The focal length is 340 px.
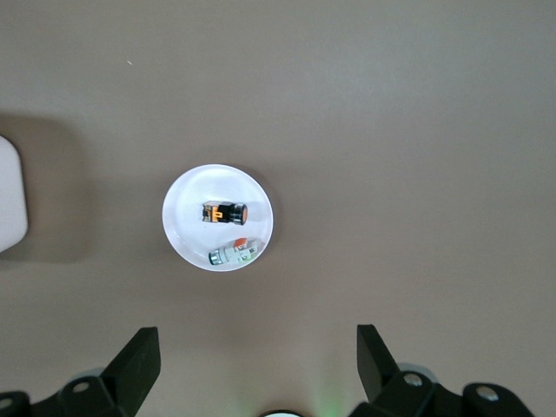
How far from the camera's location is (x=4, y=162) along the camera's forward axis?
52.3cm

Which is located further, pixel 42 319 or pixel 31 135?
pixel 42 319

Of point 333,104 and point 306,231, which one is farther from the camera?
point 306,231

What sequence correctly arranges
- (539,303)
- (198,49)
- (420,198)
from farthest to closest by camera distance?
(539,303) > (420,198) > (198,49)

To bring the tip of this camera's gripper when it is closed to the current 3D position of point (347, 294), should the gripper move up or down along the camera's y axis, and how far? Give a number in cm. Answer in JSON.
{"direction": "down", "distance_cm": 8.9}

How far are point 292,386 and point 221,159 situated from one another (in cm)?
45.2

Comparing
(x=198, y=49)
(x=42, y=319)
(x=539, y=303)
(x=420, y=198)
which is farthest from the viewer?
(x=42, y=319)

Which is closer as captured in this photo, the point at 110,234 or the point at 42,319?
the point at 110,234

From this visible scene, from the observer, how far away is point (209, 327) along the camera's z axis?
625mm

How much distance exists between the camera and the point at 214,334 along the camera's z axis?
24.72 inches

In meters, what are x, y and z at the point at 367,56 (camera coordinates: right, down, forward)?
(0.130, -0.229, 0.498)

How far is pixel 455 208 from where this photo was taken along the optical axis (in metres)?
0.549

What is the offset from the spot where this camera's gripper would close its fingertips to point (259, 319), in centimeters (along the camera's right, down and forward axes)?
(-2.7, 14.1, 45.2)

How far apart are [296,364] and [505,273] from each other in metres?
0.405

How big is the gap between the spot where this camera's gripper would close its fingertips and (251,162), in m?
0.408

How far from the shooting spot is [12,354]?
0.661 meters

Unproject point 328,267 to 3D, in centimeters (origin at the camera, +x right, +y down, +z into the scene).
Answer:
(8.5, 9.9, 58.4)

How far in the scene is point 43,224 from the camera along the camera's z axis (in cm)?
59.0

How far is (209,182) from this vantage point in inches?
21.84

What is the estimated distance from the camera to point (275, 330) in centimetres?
62.0

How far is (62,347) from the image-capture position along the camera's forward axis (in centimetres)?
65.2

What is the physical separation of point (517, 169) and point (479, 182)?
59 millimetres

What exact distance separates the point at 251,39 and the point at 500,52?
1.205ft

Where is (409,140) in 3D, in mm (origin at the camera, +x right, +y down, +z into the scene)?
(203, -109, 525)

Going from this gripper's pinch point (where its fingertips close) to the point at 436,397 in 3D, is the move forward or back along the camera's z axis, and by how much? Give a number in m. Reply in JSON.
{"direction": "back", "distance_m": 0.065}

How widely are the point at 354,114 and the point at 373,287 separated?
0.978ft

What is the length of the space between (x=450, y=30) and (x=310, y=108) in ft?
0.749
